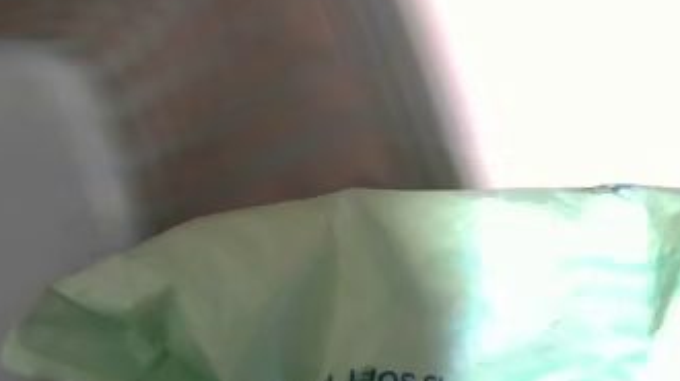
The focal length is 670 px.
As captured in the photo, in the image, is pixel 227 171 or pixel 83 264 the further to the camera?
pixel 83 264

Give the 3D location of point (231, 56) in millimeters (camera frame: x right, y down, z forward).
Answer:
(-60, -74, 368)

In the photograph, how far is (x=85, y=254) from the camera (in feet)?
1.388

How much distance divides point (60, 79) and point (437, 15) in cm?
39.1

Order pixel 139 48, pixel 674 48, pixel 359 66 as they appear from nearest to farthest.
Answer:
pixel 359 66, pixel 139 48, pixel 674 48

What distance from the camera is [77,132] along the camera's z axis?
1.454 feet

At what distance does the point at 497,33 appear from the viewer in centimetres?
64.8

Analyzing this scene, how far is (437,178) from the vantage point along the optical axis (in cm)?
30.7

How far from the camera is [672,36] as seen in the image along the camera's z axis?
0.551 m

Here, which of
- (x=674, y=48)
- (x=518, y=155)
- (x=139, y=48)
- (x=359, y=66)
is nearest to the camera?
(x=359, y=66)

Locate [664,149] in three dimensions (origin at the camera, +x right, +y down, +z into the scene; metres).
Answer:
(0.274, -0.035, 0.571)

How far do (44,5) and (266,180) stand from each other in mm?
177

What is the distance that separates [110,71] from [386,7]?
21.5cm

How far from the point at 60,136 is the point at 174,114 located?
3.44 inches

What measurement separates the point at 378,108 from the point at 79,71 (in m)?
0.238

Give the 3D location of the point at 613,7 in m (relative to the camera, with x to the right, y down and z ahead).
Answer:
(0.234, -0.158, 0.576)

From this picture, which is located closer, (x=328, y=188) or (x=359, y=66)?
(x=359, y=66)

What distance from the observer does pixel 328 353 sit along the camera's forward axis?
0.222 ft

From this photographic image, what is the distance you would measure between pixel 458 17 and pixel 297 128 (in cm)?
37.9

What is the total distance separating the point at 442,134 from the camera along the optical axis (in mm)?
311

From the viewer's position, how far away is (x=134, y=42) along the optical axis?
1.365ft

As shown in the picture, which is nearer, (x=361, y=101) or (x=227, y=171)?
(x=361, y=101)

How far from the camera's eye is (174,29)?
39.3cm
